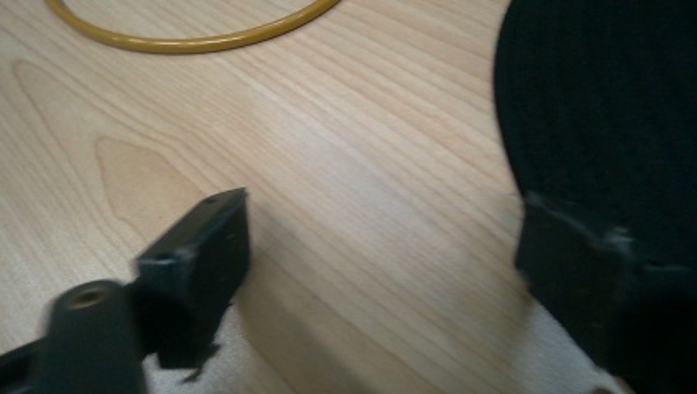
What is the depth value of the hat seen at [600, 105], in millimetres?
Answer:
115 millimetres
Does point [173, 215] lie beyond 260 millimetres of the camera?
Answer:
no
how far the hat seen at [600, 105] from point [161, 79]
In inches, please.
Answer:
6.3 inches
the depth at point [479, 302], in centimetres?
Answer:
10.0 centimetres
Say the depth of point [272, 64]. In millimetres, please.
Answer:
145 millimetres
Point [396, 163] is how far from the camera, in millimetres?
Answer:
122 millimetres
